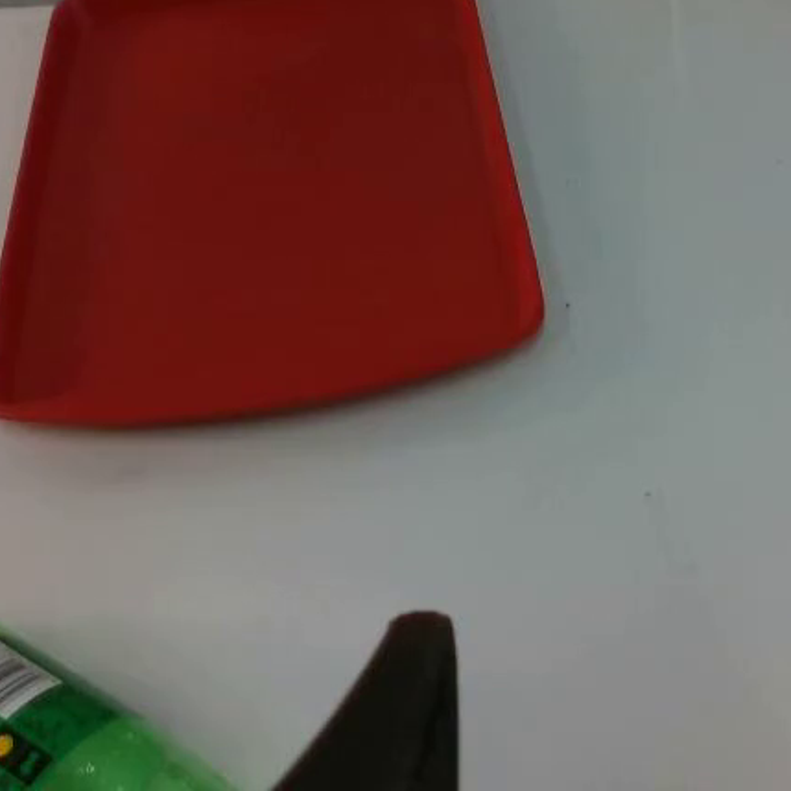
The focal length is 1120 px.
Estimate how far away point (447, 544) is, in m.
0.448
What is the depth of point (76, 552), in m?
0.459
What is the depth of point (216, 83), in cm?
65.6
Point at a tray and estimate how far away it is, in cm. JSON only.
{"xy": [251, 165], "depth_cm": 60.7}
